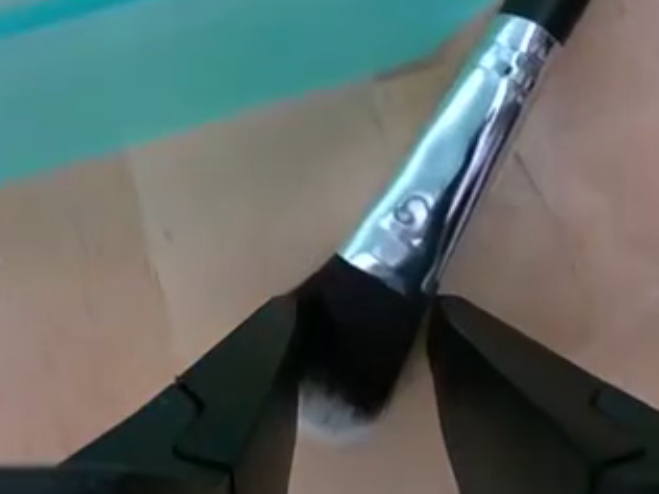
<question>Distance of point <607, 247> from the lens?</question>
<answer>about 0.110 metres</answer>
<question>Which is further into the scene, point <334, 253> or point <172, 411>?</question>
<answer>point <334, 253></answer>
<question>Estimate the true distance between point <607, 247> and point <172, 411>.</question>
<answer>about 0.075 metres</answer>
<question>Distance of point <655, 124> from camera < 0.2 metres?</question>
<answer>yes</answer>
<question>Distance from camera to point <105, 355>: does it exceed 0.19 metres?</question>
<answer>no</answer>
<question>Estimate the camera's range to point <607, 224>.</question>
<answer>about 0.110 metres</answer>
